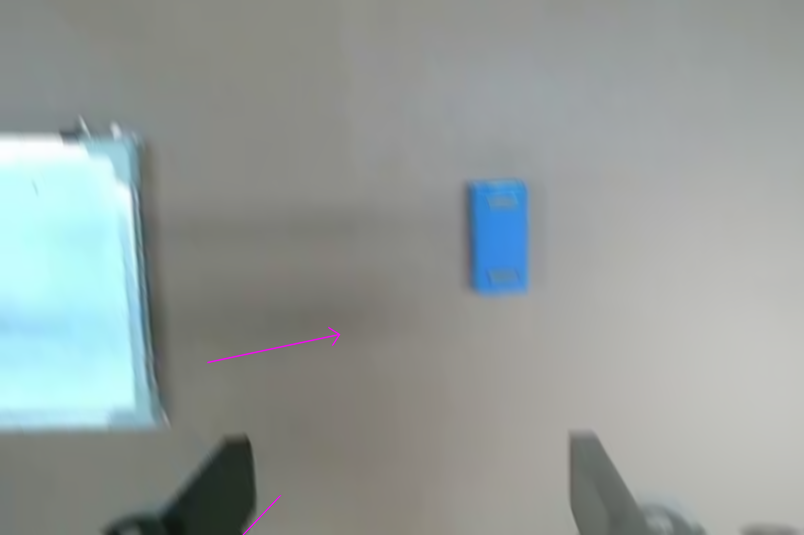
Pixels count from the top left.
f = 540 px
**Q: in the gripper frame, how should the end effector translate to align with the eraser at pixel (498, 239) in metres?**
0.058 metres to the right; 0.023 metres up

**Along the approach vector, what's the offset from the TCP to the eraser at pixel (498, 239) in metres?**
about 0.372 metres

